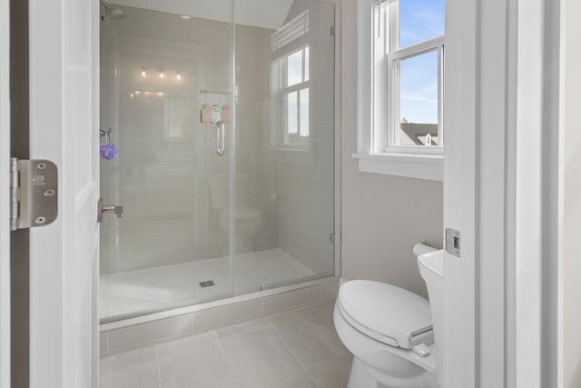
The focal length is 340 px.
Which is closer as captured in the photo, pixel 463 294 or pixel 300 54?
pixel 463 294

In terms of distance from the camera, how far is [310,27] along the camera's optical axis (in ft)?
8.09

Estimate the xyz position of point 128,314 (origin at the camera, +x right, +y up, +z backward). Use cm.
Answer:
(-92, -68, -190)

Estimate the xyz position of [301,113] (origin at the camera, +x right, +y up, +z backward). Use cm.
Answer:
(9, 61, -256)

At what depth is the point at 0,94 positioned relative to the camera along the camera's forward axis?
13.1 inches

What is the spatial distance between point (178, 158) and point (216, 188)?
361 mm

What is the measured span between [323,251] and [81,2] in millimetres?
2120

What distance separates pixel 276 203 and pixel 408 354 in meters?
1.74

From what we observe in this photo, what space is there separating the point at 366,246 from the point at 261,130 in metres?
1.19

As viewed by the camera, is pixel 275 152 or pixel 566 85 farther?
pixel 275 152

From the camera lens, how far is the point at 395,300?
1366 mm

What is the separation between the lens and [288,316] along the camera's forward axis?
7.04ft

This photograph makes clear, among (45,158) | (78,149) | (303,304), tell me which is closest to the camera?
(45,158)

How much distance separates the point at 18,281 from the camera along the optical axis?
1.31 feet

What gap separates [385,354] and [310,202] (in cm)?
153

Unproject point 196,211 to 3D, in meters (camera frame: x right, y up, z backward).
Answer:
(-0.73, -0.13, -2.63)

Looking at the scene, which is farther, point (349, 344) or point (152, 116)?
point (152, 116)

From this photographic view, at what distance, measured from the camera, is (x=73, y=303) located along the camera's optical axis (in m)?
0.53

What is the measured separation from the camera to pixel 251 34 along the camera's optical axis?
100 inches

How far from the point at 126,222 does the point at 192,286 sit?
672 millimetres

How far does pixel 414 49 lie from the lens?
1791mm

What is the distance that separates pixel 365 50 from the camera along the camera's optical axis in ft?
6.64

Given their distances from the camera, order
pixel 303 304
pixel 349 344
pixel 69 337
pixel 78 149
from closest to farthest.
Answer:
pixel 69 337 → pixel 78 149 → pixel 349 344 → pixel 303 304
